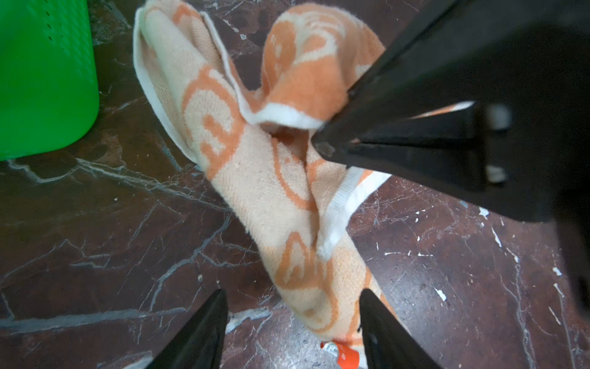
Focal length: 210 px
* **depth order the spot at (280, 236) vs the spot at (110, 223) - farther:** The spot at (110, 223)
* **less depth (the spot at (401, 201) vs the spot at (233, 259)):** The spot at (233, 259)
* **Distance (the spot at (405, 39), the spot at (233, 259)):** 15.6 cm
